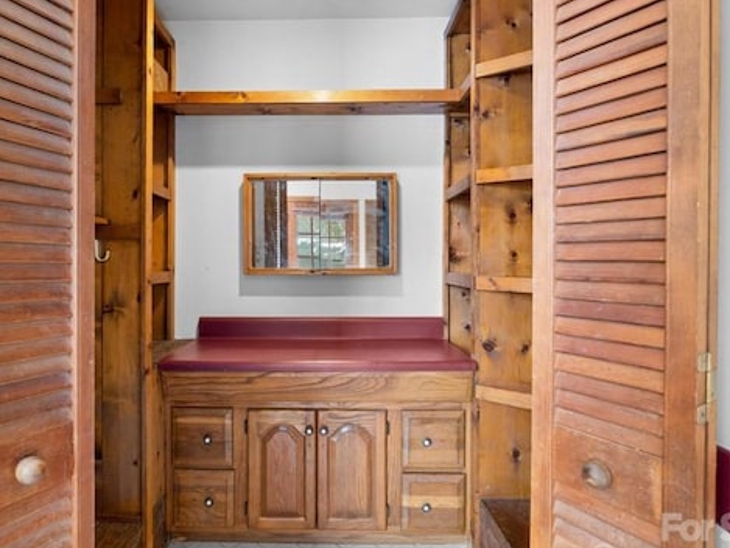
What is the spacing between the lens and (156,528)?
1.75 meters

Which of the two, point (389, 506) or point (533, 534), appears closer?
point (533, 534)

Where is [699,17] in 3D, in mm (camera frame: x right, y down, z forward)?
(511, -395, 749)

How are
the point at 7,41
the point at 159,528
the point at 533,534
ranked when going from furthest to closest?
the point at 159,528 → the point at 533,534 → the point at 7,41

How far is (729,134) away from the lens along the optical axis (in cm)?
80

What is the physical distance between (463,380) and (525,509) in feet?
1.78

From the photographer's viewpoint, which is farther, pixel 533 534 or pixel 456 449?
pixel 456 449

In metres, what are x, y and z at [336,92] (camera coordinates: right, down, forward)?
(-0.13, -0.81, 2.02)

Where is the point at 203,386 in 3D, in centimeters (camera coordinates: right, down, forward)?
(-67, 47, 182)

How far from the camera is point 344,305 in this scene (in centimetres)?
237

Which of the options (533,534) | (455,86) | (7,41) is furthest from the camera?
(455,86)

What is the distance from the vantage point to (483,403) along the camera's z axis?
1900mm

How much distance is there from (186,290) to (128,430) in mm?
838

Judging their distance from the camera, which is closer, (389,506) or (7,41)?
(7,41)

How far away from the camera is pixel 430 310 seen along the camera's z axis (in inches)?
94.6

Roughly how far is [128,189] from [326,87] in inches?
45.7

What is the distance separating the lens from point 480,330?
1.90m

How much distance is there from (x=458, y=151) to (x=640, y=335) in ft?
5.51

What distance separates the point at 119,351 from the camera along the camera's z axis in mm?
1631

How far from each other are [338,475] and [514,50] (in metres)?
1.89

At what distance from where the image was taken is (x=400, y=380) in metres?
1.88

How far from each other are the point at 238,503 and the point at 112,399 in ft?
2.24

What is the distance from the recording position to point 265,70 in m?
2.32
